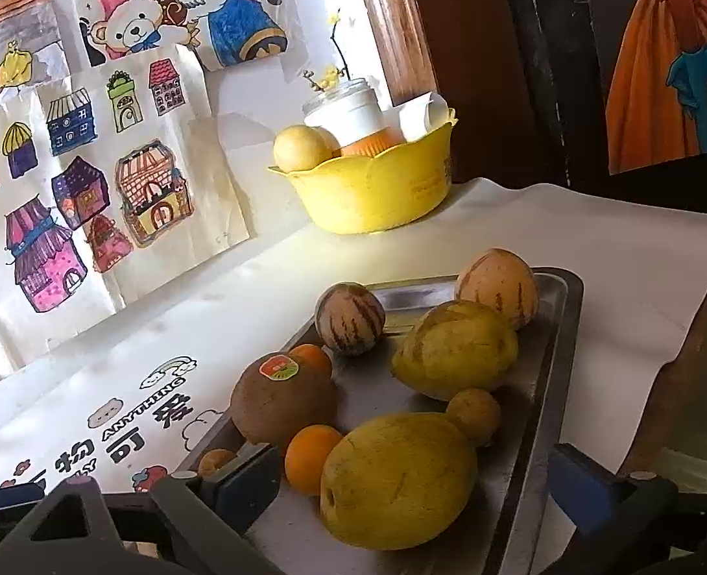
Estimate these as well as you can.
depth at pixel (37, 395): 0.44 m
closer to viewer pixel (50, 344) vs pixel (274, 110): pixel (50, 344)
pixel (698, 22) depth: 0.65 m
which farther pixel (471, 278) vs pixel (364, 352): pixel (364, 352)
